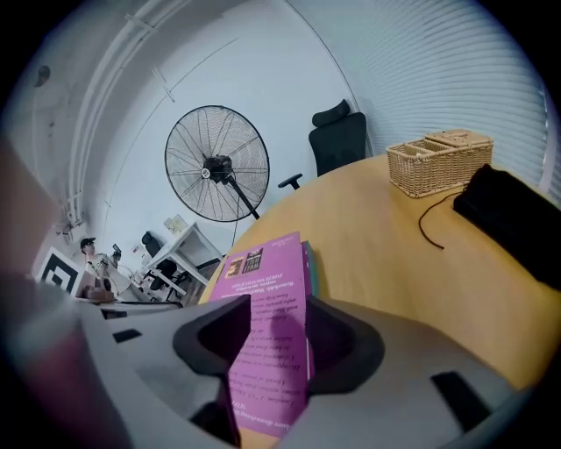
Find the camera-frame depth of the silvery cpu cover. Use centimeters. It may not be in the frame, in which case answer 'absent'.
absent
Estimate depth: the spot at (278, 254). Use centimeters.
19.0
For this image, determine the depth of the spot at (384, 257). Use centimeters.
16.7
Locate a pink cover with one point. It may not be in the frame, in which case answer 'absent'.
(266, 281)
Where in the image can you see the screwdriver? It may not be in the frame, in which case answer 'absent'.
absent
